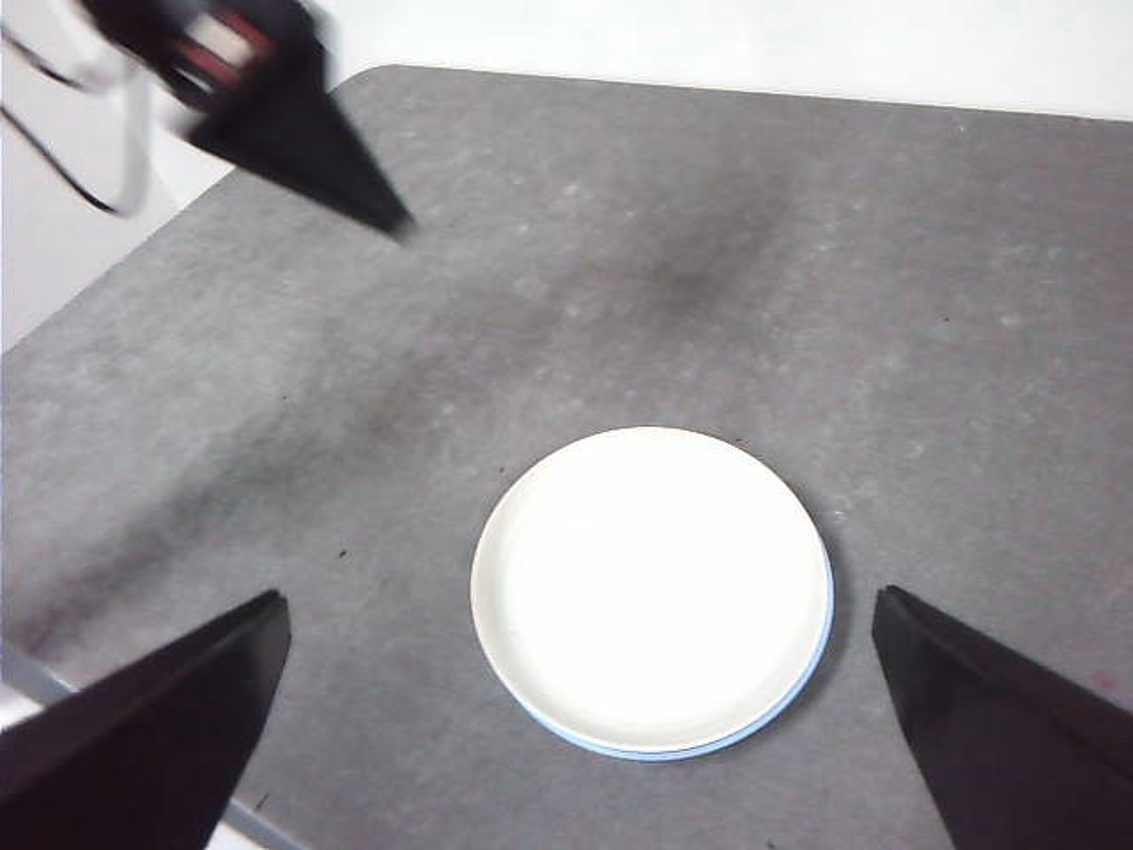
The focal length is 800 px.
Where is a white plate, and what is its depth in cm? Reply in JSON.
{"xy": [654, 587], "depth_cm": 47.8}
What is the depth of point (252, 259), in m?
0.799
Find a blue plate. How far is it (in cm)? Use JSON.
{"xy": [788, 700], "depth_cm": 40.6}
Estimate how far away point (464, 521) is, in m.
0.541
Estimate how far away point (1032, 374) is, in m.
0.535
